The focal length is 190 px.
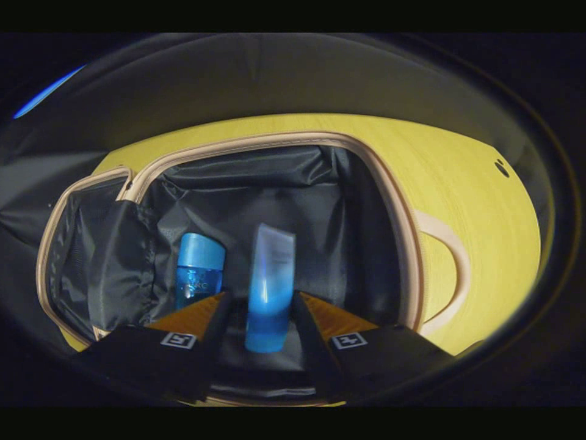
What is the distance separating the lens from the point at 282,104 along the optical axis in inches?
10.54

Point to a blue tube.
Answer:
(268,287)

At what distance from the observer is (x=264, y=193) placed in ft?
0.621

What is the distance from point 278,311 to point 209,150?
0.592 feet

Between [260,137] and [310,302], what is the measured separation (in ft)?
0.560

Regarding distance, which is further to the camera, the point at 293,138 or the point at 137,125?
the point at 137,125

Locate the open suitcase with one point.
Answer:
(386, 201)

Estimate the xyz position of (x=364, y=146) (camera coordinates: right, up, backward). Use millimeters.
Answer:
(73, 81, -156)

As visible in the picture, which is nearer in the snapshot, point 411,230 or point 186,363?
point 186,363

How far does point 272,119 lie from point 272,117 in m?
0.012

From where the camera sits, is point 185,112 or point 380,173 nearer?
point 380,173

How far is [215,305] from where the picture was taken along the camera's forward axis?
10.6 centimetres

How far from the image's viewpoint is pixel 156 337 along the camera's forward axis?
49 millimetres

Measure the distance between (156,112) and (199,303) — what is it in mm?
363

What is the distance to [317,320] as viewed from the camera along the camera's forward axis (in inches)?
3.75

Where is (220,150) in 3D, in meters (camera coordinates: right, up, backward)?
(-0.069, 0.083, -0.164)

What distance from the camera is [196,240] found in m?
0.140

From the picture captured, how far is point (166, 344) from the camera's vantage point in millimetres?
46

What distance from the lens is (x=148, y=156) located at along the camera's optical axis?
0.256m

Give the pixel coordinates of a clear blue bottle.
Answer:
(198, 269)
